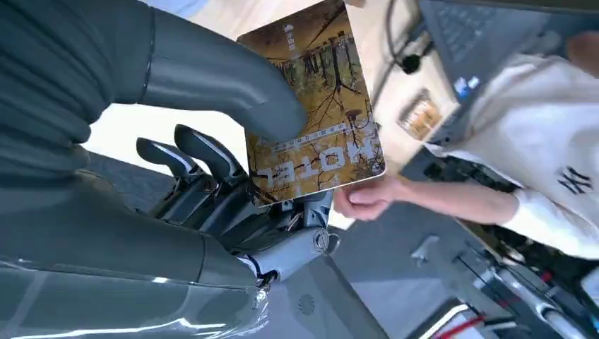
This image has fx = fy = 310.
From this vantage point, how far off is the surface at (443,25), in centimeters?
38 cm

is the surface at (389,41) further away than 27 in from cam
nope

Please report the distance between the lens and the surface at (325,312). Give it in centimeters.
133 cm

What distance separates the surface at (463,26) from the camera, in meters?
0.40 m

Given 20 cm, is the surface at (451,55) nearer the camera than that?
nope

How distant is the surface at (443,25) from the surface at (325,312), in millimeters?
1241 mm

